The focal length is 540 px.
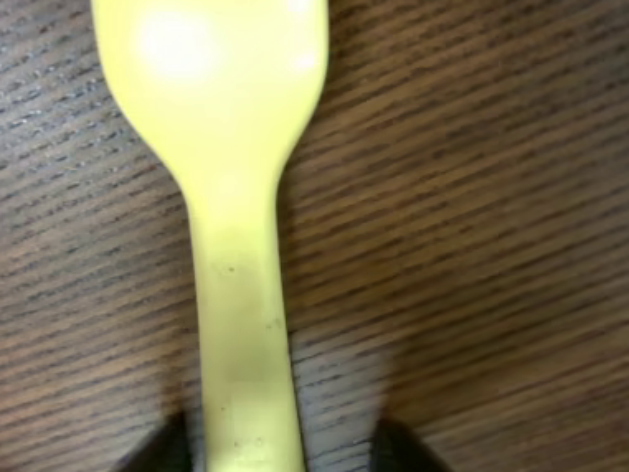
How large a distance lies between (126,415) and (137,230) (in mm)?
36

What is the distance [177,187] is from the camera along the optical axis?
0.254ft

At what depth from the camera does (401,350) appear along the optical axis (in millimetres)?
90

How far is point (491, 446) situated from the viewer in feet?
0.326

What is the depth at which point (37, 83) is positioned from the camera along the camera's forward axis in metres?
0.071

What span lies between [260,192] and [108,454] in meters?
0.060

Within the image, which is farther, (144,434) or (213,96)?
(144,434)

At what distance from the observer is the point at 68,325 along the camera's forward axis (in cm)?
8.5

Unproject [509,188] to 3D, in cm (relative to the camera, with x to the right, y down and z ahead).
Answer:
(2.8, -0.7, 8.0)

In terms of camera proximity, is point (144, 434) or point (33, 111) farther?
point (144, 434)

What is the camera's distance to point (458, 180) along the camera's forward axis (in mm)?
80

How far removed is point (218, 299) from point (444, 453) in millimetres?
54

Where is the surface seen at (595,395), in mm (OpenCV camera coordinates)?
(50, 28, 96)

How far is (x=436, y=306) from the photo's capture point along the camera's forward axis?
0.286 feet

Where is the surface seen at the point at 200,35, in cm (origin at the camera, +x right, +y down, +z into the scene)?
(-1.4, -2.4, 6.4)

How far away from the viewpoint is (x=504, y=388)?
0.094 meters

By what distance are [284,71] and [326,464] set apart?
0.071 meters

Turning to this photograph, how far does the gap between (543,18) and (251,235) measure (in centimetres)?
4.8

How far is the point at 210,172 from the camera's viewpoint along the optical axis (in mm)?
71

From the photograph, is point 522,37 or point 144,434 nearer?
point 522,37

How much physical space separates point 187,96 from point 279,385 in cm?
4.6
